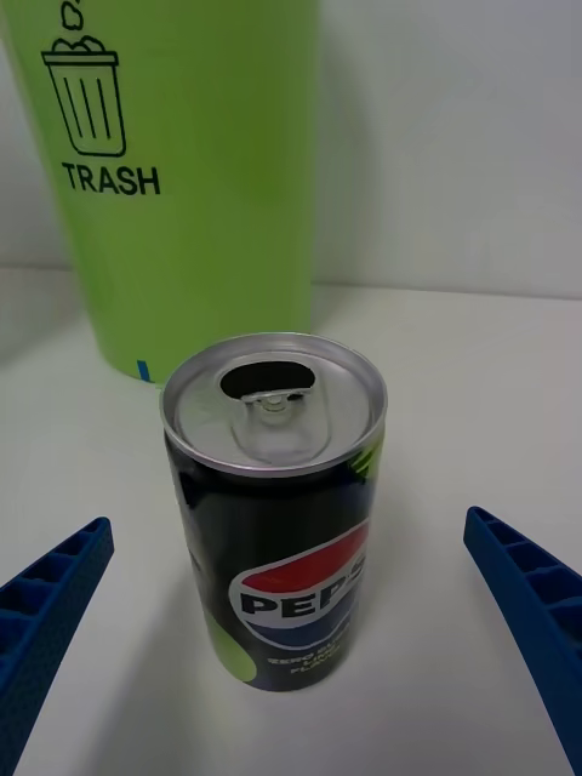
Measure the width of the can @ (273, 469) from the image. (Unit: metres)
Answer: 0.045 metres
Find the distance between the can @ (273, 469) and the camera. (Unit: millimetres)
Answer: 93 millimetres
